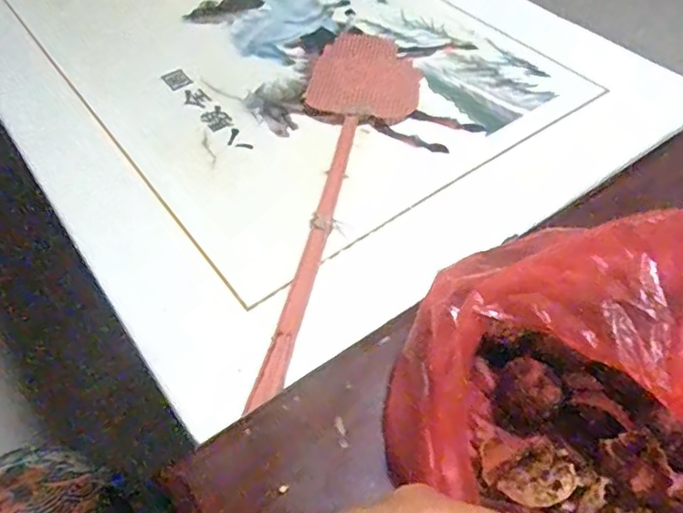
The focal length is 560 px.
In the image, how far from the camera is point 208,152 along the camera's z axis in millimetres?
566

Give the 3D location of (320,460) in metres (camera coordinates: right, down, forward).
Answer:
(-0.012, 0.111, 0.305)

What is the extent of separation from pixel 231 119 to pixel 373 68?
17.6cm

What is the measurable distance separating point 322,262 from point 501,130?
0.24 meters

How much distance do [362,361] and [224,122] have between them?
0.36 metres

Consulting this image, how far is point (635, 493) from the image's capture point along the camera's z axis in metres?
0.27

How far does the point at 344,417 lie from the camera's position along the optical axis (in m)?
0.32

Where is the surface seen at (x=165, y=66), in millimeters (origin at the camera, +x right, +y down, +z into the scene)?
(-206, -223, 657)

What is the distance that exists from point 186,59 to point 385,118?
259mm

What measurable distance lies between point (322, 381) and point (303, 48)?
0.47 m

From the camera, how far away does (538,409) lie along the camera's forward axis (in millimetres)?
295

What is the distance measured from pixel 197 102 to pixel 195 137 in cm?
6.1

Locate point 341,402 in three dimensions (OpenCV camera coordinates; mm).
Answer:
(0, 84, 325)

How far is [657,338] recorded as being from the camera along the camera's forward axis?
0.20 metres

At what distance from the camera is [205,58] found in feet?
2.18

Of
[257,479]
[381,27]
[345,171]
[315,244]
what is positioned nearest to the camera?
[257,479]

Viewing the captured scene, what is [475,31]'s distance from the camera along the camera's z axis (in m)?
0.70

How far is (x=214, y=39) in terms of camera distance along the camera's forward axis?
701mm

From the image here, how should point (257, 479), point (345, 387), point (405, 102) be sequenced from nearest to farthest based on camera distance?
point (257, 479), point (345, 387), point (405, 102)

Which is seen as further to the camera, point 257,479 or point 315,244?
point 315,244

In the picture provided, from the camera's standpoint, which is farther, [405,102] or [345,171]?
[405,102]

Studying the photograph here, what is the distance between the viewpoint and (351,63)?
0.65 metres
